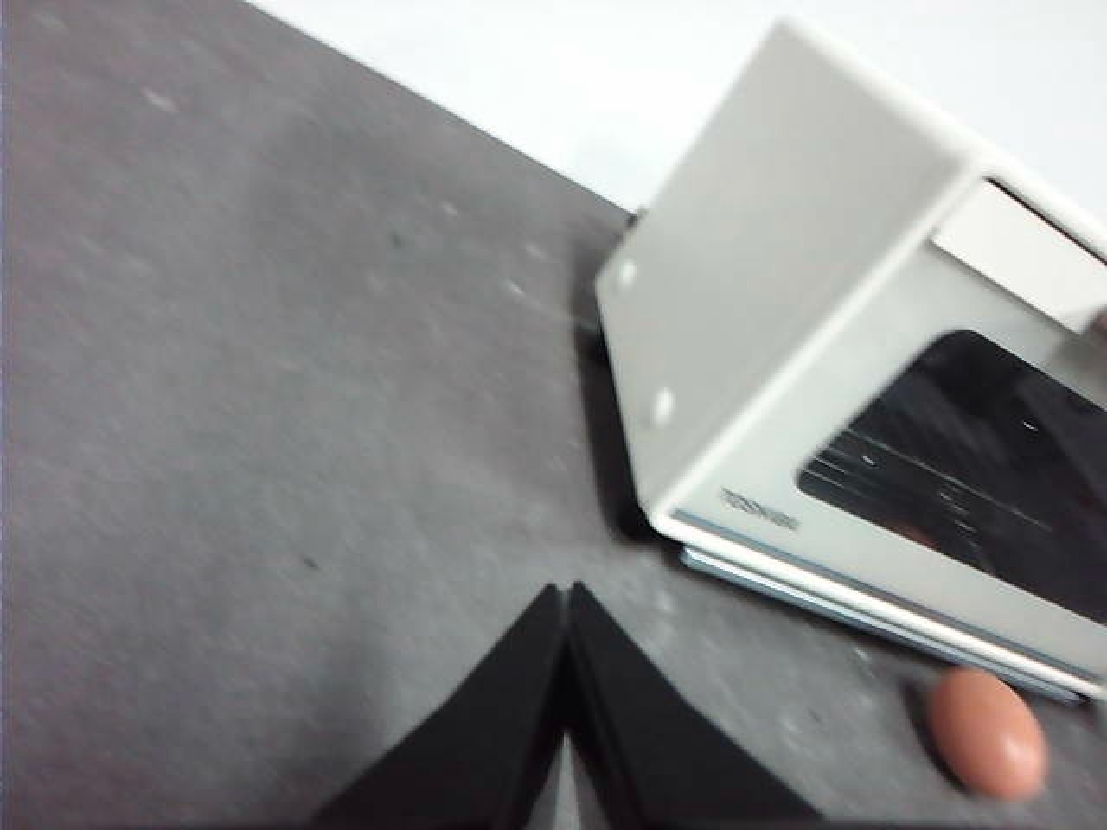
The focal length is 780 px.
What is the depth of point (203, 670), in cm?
21.1
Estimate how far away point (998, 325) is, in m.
0.272
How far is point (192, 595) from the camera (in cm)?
22.5
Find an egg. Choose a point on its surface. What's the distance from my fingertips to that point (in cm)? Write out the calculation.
Where the fingertips would meet: at (572, 604), depth ≈ 12.3 cm
Egg: at (990, 735), depth ≈ 34.4 cm
Forward = object depth - fingertip depth = 34.4 - 12.3 = 22.1 cm
Right of the fingertips ≈ 18.4 cm
Down from the fingertips ≈ 11.0 cm
Straight-line distance = sqrt(forward^2 + right^2 + down^2) = sqrt(22.1^2 + 18.4^2 + 11.0^2) = 30.8 cm
